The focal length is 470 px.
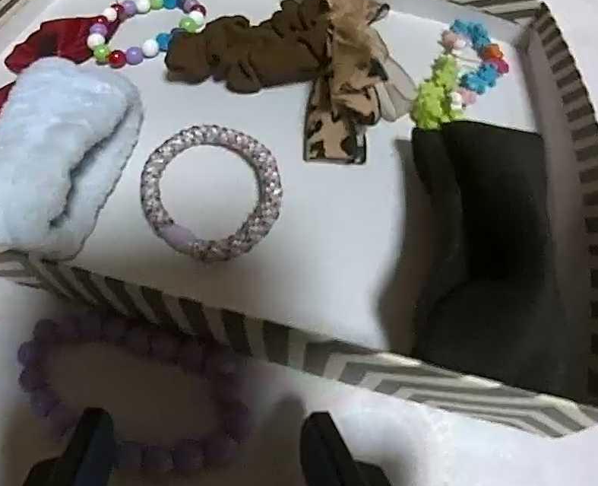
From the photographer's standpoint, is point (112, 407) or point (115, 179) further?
point (115, 179)

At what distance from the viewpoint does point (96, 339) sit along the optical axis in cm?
14.1

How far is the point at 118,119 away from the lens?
16.6 cm

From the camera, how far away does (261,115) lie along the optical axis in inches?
7.84

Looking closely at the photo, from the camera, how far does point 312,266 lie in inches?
6.29

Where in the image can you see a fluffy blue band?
(56, 154)

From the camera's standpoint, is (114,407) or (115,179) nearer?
(114,407)

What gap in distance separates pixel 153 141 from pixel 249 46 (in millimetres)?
62

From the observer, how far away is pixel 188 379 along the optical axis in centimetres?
13.7

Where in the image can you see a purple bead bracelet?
(141, 455)

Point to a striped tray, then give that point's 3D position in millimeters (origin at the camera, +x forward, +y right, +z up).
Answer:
(301, 342), at (114, 1, -24)

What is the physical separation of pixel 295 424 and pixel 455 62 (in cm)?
18.6

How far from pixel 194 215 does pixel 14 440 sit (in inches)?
4.08

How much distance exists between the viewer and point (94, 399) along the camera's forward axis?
0.430 ft

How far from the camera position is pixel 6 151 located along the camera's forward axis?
14.1cm

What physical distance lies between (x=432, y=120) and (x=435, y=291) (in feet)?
0.322

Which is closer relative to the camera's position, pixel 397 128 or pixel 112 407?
pixel 112 407

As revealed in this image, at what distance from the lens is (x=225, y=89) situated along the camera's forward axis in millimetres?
209

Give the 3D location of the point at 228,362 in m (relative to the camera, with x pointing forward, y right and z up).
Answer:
(0.138, -0.021, -0.036)

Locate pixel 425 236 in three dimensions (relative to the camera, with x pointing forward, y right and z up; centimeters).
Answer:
(16.8, 4.7, 0.3)
